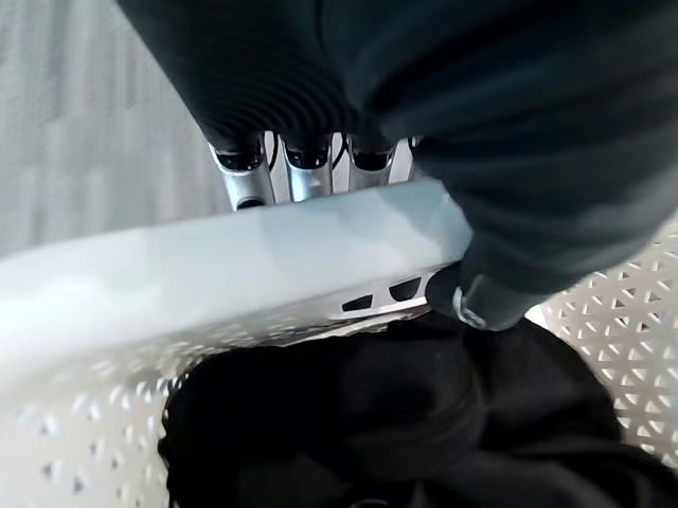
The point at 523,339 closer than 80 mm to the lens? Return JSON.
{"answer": false}
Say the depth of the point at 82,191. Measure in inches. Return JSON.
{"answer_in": 21.9}
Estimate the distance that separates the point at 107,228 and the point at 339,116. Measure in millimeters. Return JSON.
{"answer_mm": 635}
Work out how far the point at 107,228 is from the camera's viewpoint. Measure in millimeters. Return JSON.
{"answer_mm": 556}
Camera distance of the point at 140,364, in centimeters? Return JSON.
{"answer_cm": 10.4}
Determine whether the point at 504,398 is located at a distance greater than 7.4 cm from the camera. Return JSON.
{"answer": true}
